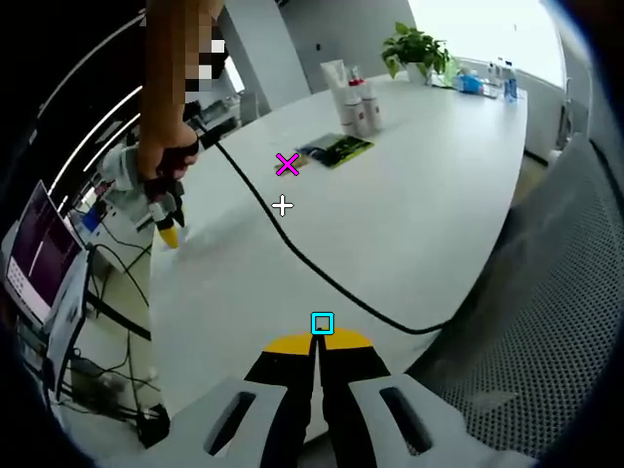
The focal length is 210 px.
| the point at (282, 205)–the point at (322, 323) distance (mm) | 206 |
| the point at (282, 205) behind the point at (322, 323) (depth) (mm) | 147 |
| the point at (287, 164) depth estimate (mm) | 431 |
